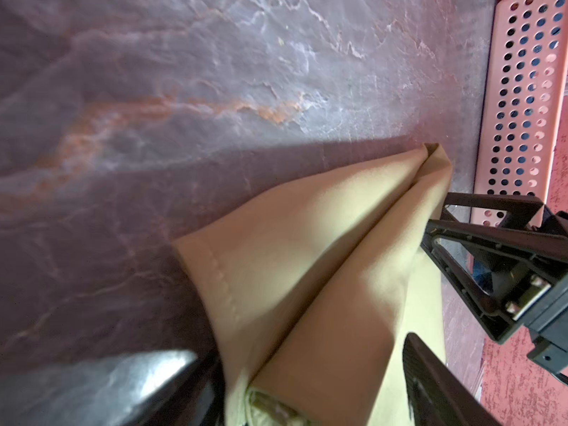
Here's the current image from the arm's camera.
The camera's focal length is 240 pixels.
Q: How big is the sideways gap from the hand to the pink perforated basket at (534, 24), and which way, in centimeters? Tell me briefly.
A: From here, 28.3 cm right.
Q: At what distance from the camera does the pink perforated basket at (534, 24) appear, in centimeters? Answer in a sentence.
A: It's 31.0 cm away.
Q: Tool frame: the pink perforated basket at (534, 24)'s up/down offset from the tool axis, in centimeters? Answer in a sentence.
A: Nudge it 15.1 cm up.
